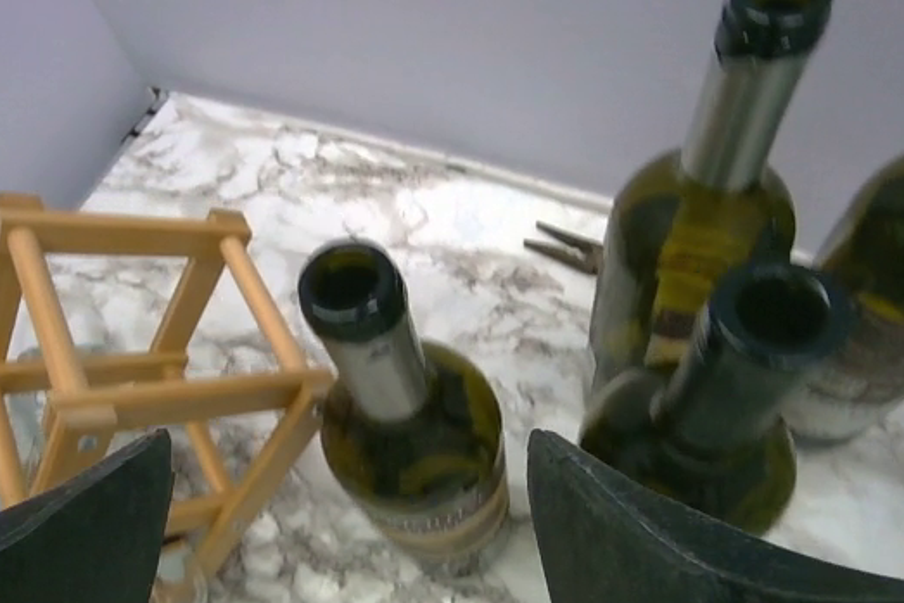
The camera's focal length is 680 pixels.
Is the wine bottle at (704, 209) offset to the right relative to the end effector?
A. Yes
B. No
A
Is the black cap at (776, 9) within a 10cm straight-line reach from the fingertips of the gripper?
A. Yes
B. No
B
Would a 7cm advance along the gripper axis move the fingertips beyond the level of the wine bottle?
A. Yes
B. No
B
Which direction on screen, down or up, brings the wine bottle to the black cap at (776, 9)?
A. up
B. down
A
